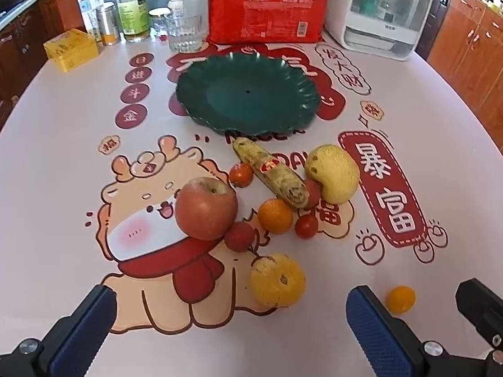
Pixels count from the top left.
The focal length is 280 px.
Find the distance between the yellow pear at column 333, row 173 and the camera. Answer in a sentence.
In this image, the depth of the yellow pear at column 333, row 173 is roughly 29.6cm.
What's the spatial distance between the printed tablecloth at column 48, row 184 and the worn banana at column 270, row 172? Answer in a sentence.
The distance of the printed tablecloth at column 48, row 184 from the worn banana at column 270, row 172 is about 31.6cm.
Given the green plate at column 248, row 94 and the worn banana at column 270, row 172, return the one farther from the camera. Answer in a sentence.
Between the green plate at column 248, row 94 and the worn banana at column 270, row 172, the object deeper in the scene is the green plate.
Determine whether the red apple at column 206, row 208 is narrower than 4cm. Reply YES or NO.
NO
The large yellow-orange citrus at column 277, row 281 and the printed tablecloth at column 48, row 184: which one is nearer to the camera? Answer in a sentence.
Measured from the camera, the closer of the large yellow-orange citrus at column 277, row 281 and the printed tablecloth at column 48, row 184 is the large yellow-orange citrus.
Does the large yellow-orange citrus at column 277, row 281 fit in 3cm of space side to side? Reply YES or NO.
NO
depth from camera for the red apple at column 206, row 208
Answer in a sentence.
The red apple at column 206, row 208 lies at roughly 27.6cm from the camera.
